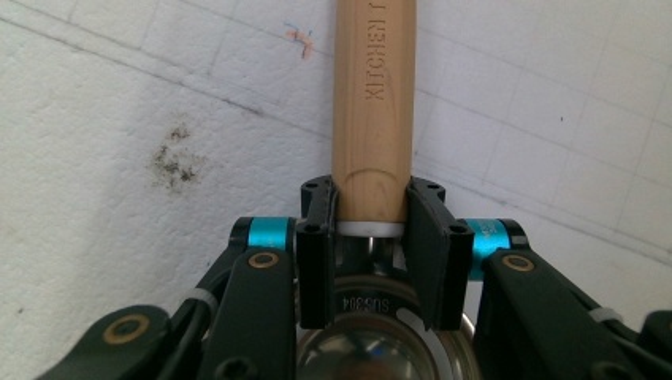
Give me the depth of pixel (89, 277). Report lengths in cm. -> roughly 10.8 cm
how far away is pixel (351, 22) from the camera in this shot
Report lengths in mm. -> roughly 83 mm
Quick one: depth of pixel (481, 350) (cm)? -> roughly 7.1 cm
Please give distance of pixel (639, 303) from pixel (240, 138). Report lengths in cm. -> roughly 14.3 cm
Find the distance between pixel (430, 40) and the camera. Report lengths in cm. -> roughly 11.3 cm
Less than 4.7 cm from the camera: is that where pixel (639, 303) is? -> nope
